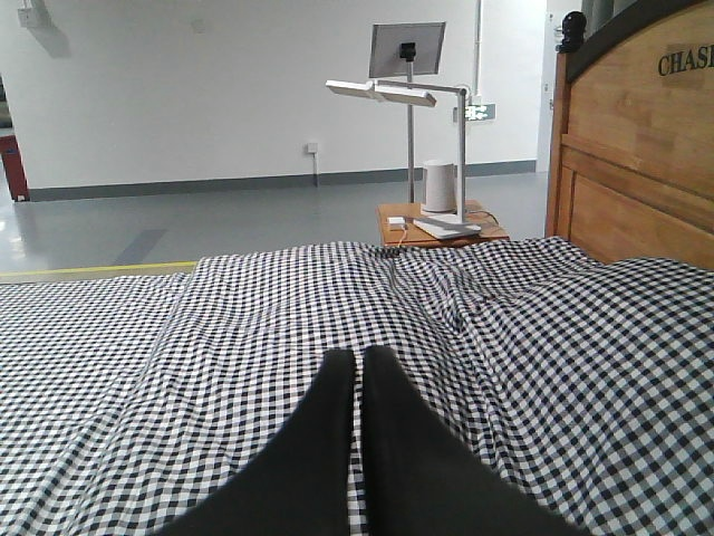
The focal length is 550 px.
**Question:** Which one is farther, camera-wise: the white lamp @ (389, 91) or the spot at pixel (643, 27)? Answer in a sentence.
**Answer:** From the camera's viewpoint, the farther of the white lamp @ (389, 91) and the spot at pixel (643, 27) is the white lamp @ (389, 91).

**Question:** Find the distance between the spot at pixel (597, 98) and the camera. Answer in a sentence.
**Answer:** The spot at pixel (597, 98) is at a depth of 4.2 feet.

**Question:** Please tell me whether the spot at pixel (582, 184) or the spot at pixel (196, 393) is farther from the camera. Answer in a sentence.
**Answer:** Checking the spot at pixel (582, 184) against the spot at pixel (196, 393), the farther from the camera turns out to be the spot at pixel (582, 184).

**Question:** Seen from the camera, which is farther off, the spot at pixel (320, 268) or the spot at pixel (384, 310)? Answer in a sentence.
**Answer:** Between the spot at pixel (320, 268) and the spot at pixel (384, 310), the object deeper in the scene is the spot at pixel (320, 268).

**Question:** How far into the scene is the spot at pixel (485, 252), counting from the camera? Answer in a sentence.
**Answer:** From where the picture was taken, the spot at pixel (485, 252) is about 4.8 feet away.

